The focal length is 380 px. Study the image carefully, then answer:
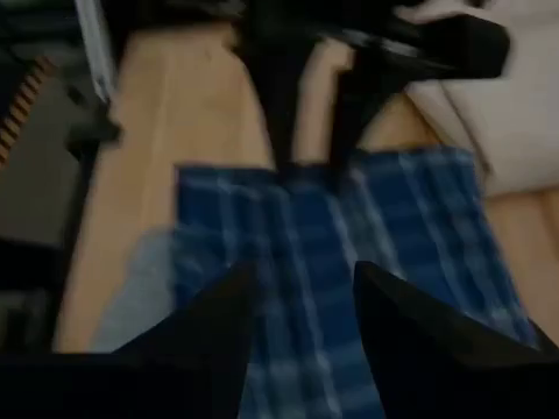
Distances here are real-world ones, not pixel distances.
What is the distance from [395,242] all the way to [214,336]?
0.162 meters

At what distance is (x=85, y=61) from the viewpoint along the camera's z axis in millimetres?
437

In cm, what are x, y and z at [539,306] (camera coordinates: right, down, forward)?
(19.1, 7.2, 28.3)

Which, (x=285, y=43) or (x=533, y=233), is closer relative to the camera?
(x=285, y=43)

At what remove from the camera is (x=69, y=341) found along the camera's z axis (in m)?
0.301

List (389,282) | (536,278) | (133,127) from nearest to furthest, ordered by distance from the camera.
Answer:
(389,282) → (536,278) → (133,127)

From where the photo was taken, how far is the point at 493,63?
0.657ft

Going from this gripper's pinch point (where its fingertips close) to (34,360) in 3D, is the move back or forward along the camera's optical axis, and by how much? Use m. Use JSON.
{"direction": "back", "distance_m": 0.074}

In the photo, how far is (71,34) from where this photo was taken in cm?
47.6

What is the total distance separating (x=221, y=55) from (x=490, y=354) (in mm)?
449

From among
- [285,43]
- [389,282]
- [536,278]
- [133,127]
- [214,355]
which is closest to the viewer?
[214,355]

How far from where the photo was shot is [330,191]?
22.0 cm

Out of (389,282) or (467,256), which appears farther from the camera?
(467,256)

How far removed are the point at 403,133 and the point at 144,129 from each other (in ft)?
0.870

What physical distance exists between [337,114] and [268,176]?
0.168ft

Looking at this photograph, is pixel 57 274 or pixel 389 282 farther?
pixel 57 274

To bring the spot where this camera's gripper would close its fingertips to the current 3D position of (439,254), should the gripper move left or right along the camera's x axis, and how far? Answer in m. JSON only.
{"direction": "right", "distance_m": 0.078}

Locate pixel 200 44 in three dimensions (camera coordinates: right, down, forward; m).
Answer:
(-0.095, -0.199, 0.458)

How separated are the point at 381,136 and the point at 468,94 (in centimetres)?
8.1

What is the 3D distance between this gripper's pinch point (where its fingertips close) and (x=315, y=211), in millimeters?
108

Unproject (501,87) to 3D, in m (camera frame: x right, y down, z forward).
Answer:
(0.194, -0.106, 0.336)

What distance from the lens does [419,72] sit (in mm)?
195

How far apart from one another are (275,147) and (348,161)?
41mm

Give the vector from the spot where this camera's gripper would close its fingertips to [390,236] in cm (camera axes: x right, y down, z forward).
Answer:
(5.3, -0.4, 10.0)

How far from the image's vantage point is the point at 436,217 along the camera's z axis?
21.4 centimetres

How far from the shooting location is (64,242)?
34.5cm

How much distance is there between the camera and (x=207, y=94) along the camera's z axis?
1.373 ft
